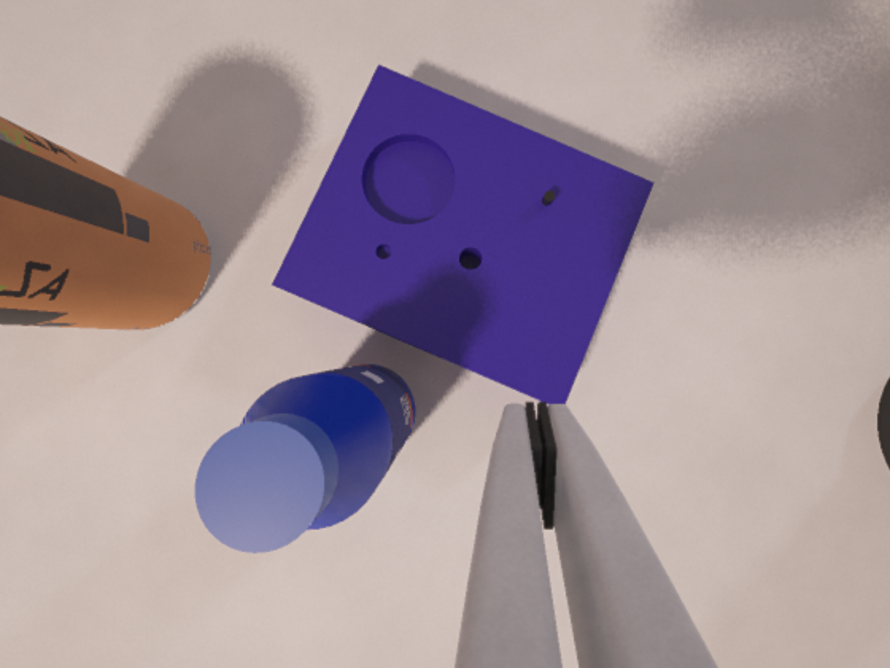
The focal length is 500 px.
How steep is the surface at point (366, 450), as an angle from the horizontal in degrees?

67

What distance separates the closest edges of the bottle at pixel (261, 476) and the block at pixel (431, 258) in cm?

1.6

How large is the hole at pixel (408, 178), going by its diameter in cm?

4.1

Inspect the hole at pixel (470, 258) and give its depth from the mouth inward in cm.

1.9

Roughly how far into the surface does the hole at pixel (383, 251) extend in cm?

0.6

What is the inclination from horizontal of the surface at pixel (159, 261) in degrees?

90

